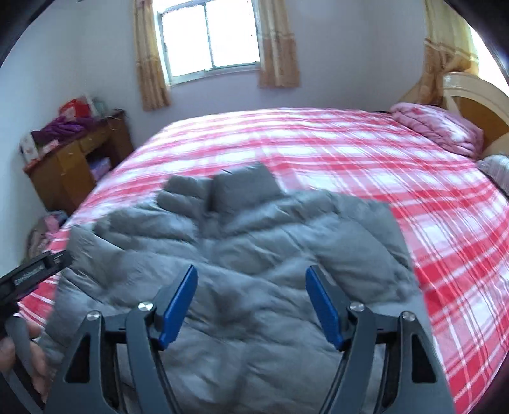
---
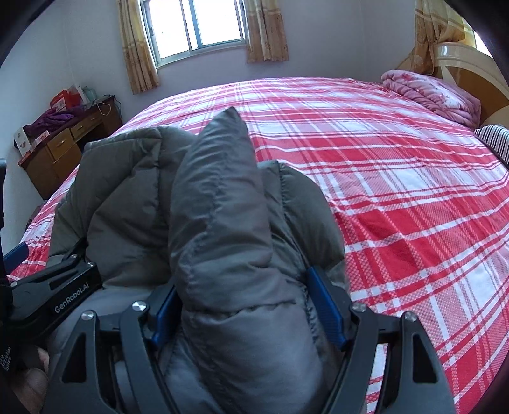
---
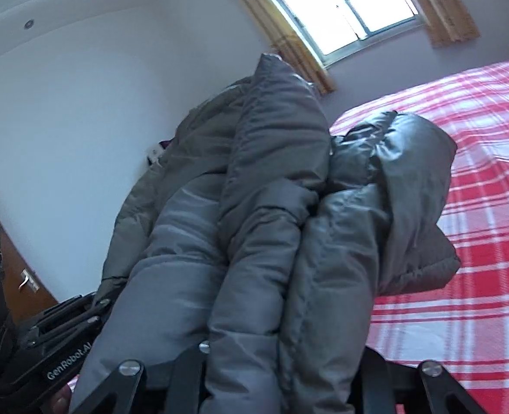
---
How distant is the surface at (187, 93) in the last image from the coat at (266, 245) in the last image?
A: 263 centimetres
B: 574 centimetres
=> A
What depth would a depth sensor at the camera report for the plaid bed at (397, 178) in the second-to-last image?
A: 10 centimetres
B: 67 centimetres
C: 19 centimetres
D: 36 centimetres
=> C
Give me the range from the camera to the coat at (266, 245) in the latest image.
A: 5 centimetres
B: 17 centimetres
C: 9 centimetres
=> C
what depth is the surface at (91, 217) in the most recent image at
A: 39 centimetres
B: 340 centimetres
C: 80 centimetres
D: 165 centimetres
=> D
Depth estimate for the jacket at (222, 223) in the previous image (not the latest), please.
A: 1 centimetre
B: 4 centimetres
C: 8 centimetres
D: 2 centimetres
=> C
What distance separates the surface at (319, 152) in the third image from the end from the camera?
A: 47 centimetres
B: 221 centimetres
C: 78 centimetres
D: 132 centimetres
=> A
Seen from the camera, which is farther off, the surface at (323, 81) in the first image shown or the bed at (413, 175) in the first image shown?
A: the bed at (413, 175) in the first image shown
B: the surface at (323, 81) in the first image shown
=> B
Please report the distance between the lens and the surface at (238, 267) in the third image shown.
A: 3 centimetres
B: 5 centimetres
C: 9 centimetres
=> C
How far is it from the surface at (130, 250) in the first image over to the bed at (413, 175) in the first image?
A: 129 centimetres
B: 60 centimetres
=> B
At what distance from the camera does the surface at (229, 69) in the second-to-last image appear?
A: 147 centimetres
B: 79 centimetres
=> A
